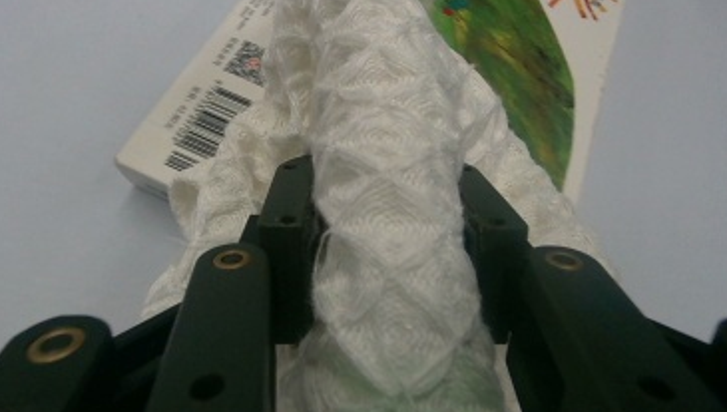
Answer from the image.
The spot at 399,301 appears at a camera distance of 69 millimetres.
Judging by eye, the spot at 540,343 is 66 millimetres from the camera.
The estimated depth of the spot at 212,369 from the camera is 51 millimetres.
The spot at 437,190 sits 78 millimetres from the camera.
